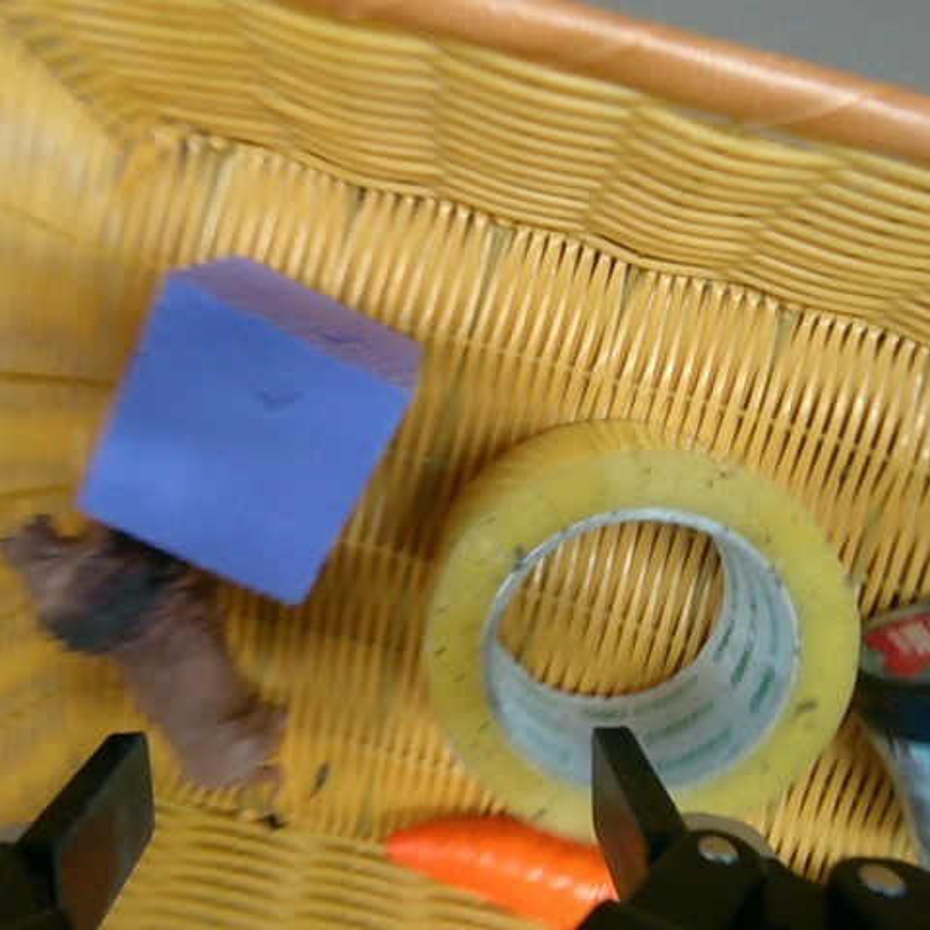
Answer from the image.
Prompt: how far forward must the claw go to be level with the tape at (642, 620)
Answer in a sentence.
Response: The approach depth from the fingertips to the tape at (642, 620) is about 7.6 cm.

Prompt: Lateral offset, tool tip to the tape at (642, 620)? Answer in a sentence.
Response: The left/right displacement of the tape at (642, 620) relative to the tool tip is 8.2 cm to the right.

